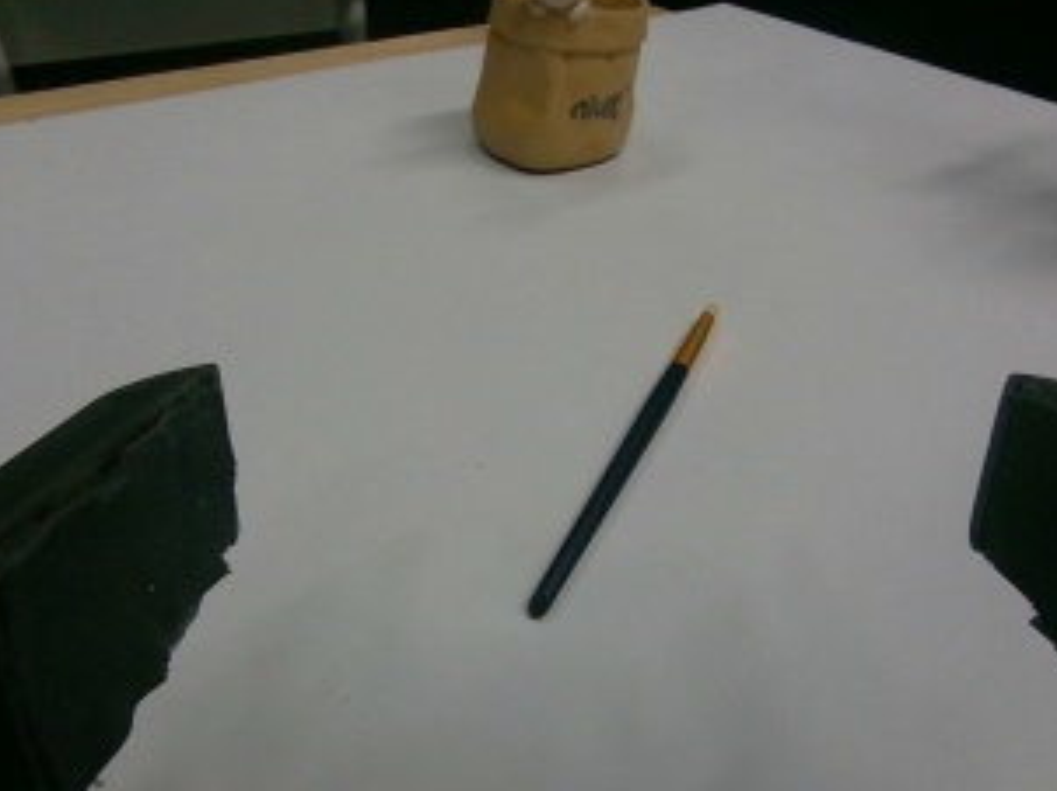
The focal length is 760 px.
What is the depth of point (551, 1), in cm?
32.9
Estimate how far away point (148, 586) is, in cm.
7.2
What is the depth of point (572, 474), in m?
0.218
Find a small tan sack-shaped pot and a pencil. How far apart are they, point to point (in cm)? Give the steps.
Small tan sack-shaped pot: pixel (554, 92), depth ≈ 35.4 cm
Pencil: pixel (663, 397), depth ≈ 24.3 cm
Gap in the image plane ≈ 14.2 cm
Depth gap = 35.4 − 24.3 = 11.1 cm
Distance = √(gap in the image plane² + depth gap²) = √(14.2² + 11.1²) = 18.0 cm
